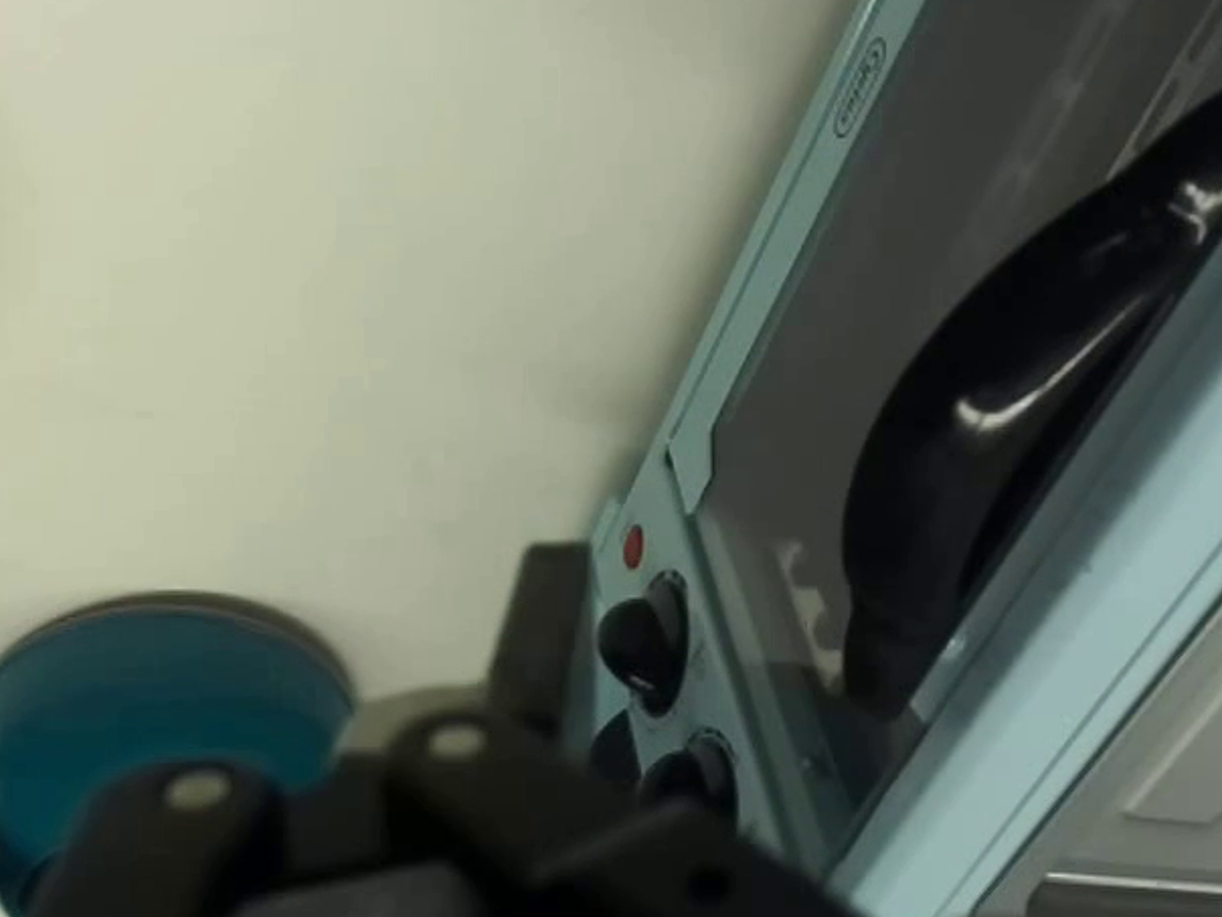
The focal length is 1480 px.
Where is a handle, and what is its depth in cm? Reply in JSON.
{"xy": [1016, 369], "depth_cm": 23.6}
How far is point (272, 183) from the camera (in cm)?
39.0
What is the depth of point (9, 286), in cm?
39.2
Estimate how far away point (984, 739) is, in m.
0.269
